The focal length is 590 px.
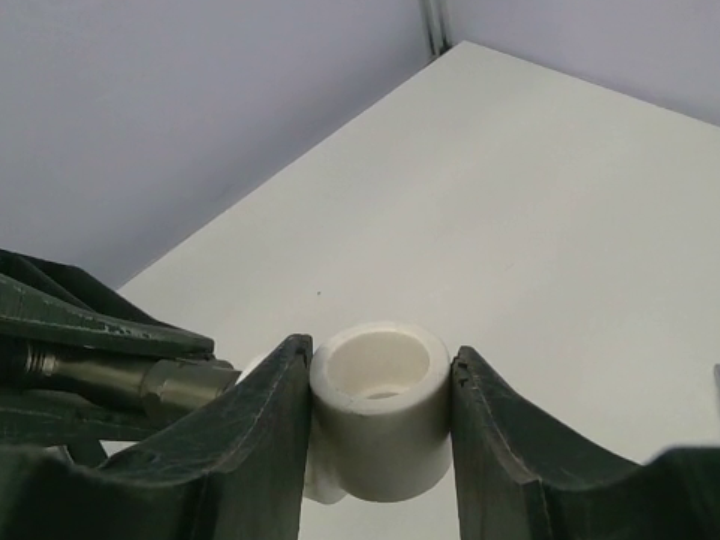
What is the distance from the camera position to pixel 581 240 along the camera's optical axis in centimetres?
57.7

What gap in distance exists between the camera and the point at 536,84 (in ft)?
2.489

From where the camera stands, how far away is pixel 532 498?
0.059 metres

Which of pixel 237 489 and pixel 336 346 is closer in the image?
pixel 237 489

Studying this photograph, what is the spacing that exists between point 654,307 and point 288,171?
473mm

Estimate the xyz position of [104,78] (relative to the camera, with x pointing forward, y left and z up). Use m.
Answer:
(0.654, 0.277, 0.208)

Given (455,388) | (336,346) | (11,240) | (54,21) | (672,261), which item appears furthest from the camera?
(11,240)

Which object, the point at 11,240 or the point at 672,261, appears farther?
the point at 11,240

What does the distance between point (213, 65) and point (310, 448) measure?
0.668 m

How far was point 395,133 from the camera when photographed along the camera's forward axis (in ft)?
2.517

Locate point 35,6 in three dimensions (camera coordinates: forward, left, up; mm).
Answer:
(584, 313, 254)

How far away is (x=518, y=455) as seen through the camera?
7.6 centimetres

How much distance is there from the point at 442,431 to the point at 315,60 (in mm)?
748

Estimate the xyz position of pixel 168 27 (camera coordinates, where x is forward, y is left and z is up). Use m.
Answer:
(0.668, 0.213, 0.270)

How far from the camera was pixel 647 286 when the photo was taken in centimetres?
52.4

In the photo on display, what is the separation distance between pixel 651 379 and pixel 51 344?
440 millimetres

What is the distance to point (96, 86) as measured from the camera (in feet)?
2.142

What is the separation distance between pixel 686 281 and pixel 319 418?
0.491m

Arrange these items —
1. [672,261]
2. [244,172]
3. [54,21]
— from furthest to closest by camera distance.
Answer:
[244,172] > [54,21] > [672,261]

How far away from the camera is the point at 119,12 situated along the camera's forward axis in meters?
0.631

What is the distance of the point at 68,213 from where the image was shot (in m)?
0.702

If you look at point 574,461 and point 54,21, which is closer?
point 574,461
